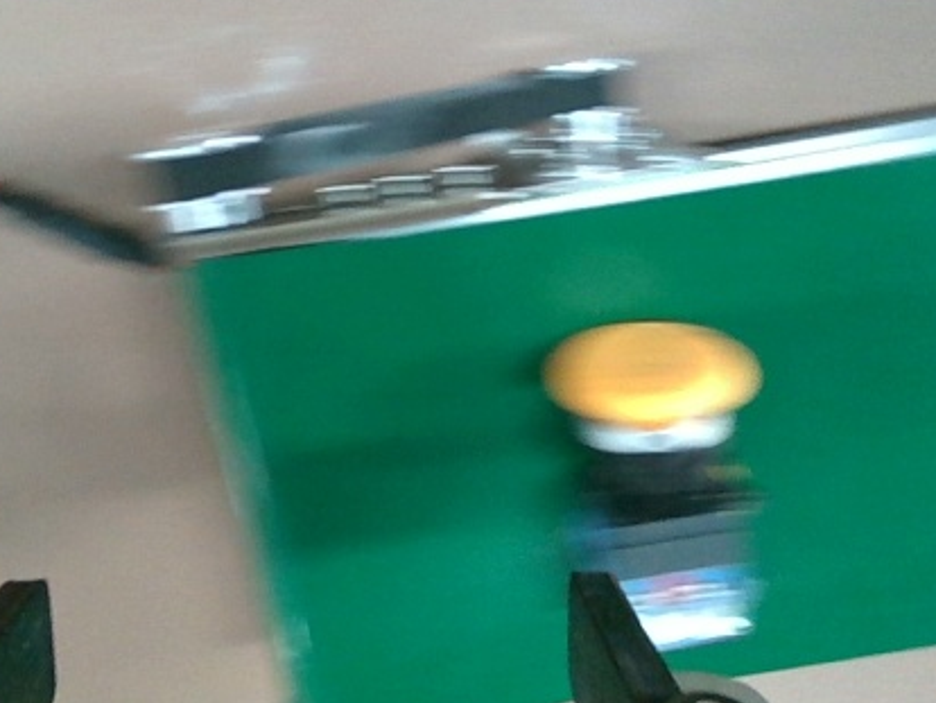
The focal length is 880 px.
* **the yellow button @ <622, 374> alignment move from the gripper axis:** Right: 2.8 in and up: 1.2 in.
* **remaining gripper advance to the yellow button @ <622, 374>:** 2.0 in.
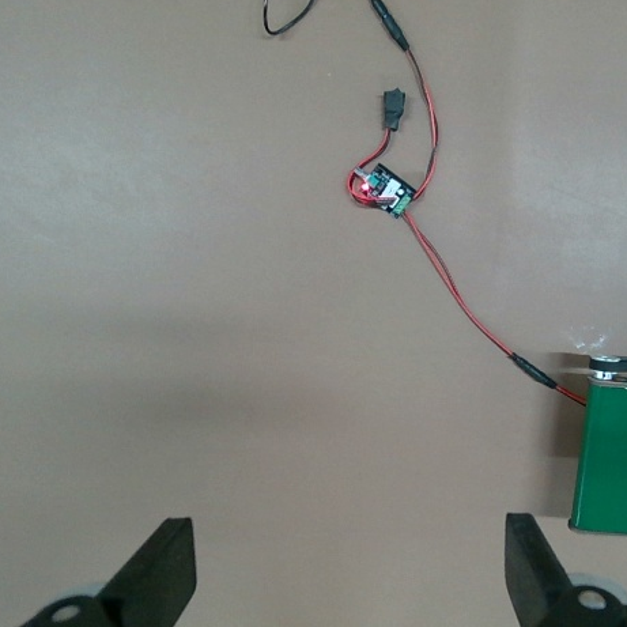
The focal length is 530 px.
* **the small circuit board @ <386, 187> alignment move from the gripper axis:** Right: 0.4 in and up: 6.8 in.
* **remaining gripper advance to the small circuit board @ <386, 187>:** 15.3 in.
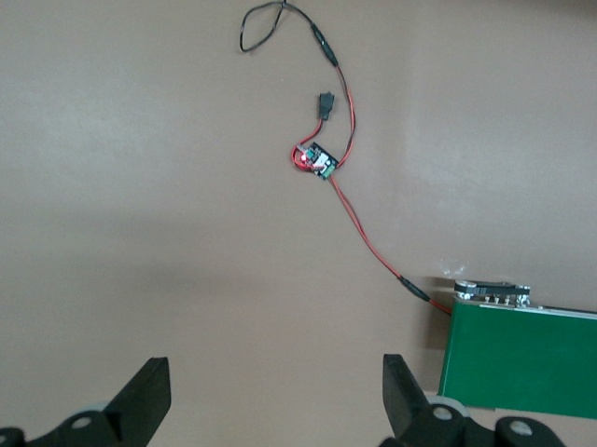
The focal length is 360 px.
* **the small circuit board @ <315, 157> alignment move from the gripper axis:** Right: 1.2 in and up: 5.2 in.
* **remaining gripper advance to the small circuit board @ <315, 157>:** 15.1 in.
